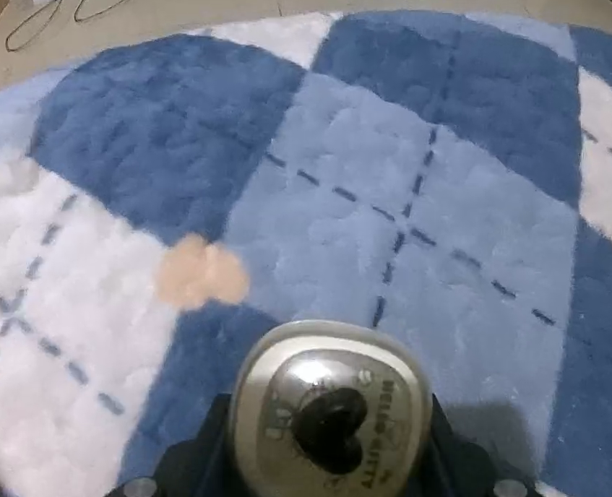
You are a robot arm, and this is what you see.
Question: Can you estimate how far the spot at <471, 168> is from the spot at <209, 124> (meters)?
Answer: 0.10 meters

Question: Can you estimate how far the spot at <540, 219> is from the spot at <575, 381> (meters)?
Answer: 0.06 meters

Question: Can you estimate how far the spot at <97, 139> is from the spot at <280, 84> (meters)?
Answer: 0.08 meters

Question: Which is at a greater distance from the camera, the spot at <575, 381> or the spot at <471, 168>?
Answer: the spot at <471, 168>

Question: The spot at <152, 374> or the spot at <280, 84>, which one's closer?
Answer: the spot at <152, 374>

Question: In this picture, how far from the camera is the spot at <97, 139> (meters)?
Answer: 0.17 meters

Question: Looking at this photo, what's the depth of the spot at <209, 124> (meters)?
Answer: 0.17 meters

